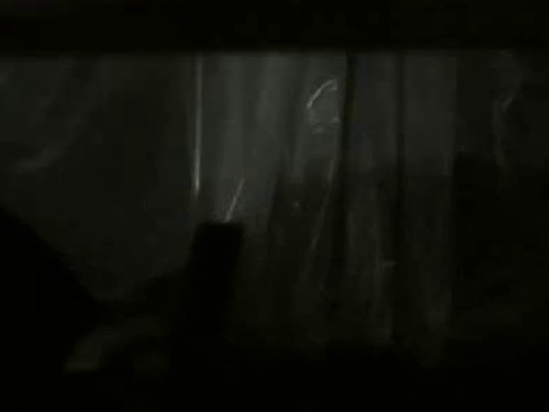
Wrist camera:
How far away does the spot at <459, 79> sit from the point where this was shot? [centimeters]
I'd say 48.3 centimeters.
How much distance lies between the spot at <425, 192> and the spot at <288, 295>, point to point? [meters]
Around 0.080 meters, point to point.
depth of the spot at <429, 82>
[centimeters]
I'd estimate 48.3 centimeters.
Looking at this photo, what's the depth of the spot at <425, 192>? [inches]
18.7 inches or so.
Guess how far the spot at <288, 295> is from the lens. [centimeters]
It's roughly 46.1 centimeters from the lens.
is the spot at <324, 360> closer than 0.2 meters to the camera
no
